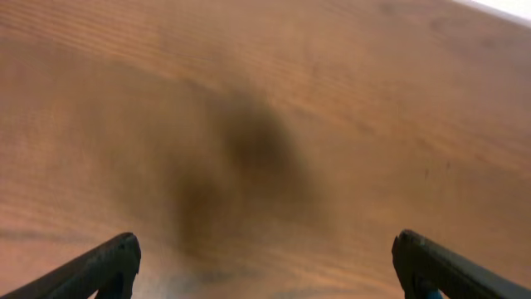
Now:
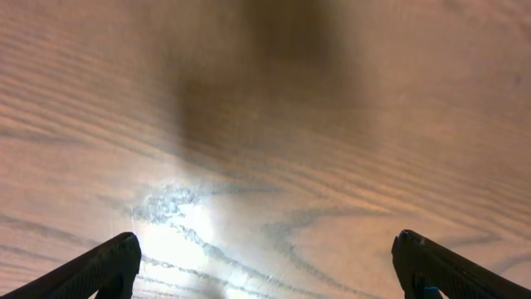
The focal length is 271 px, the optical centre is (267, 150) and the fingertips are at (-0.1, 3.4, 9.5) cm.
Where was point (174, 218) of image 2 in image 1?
out of view
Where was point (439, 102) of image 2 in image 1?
[376, 192]
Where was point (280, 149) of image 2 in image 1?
[257, 236]
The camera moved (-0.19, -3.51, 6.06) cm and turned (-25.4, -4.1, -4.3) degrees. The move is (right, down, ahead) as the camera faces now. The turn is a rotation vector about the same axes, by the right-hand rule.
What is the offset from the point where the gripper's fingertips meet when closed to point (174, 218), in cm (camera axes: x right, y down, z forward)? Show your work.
Same point in image 1: out of view, so can't triangulate
Estimated depth: about 20.2 cm
Right of the camera = (x - centre x) * depth / focal length = (174 - 267) * 20.2 / 271 = -6.9 cm
Down from the camera = (y - centre y) * depth / focal length = (218 - 150) * 20.2 / 271 = 5.1 cm
Offset = (right, down, depth) - fingertips = (-6.9, 5.1, 20.2) - (-0.1, 3.4, 9.5) = (-6.8, 1.7, 10.7) cm
Between the fingers? no
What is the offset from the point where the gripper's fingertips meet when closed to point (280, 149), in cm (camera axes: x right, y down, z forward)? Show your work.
Same point in image 1: (257, 236)
Lens distortion: small
With the camera's turn undone = (257, 236) rotated by (25.4, 4.1, 4.3) degrees = (275, 113)
Parallax in y = 113 - 149 = -36 px
Pixels from centre = 113 - 150 = -37 px
Depth = (focal length * move down - pixels from centre * move ahead) / parallax = (271 * (-3.51) - (-37) * 6.06) / (-36) = (-951.21 - (-224.22)) / (-36) = -726.99 / (-36) = 20.2 cm
Right of the camera = (x - centre x) * depth / focal length = (280 - 267) * 20.2 / 271 = 1.0 cm
Down from the camera = (y - centre y) * depth / focal length = (149 - 150) * 20.2 / 271 = -0.1 cm
Offset = (right, down, depth) - fingertips = (1.0, -0.1, 20.2) - (-0.1, 3.4, 9.5) = (1.1, -3.5, 10.7) cm
Between the fingers? no
